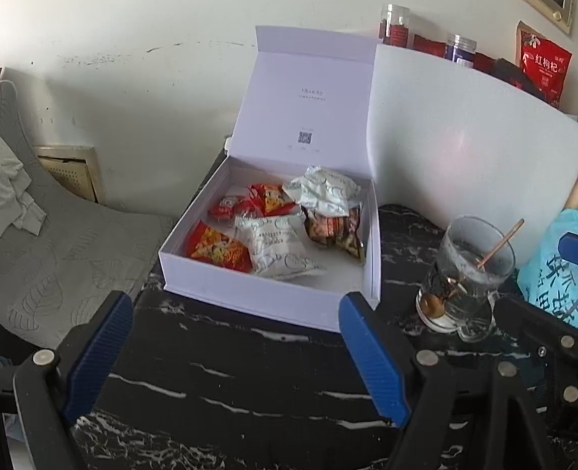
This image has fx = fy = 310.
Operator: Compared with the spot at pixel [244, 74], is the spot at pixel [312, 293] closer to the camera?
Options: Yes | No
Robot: Yes
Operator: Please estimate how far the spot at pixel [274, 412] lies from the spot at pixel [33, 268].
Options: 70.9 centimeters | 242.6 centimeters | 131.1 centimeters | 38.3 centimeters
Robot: 70.9 centimeters
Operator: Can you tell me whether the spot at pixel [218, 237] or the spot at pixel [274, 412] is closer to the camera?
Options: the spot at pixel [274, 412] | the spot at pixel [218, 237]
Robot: the spot at pixel [274, 412]
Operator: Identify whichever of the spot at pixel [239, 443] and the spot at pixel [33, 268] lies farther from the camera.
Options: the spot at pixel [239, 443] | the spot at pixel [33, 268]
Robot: the spot at pixel [33, 268]
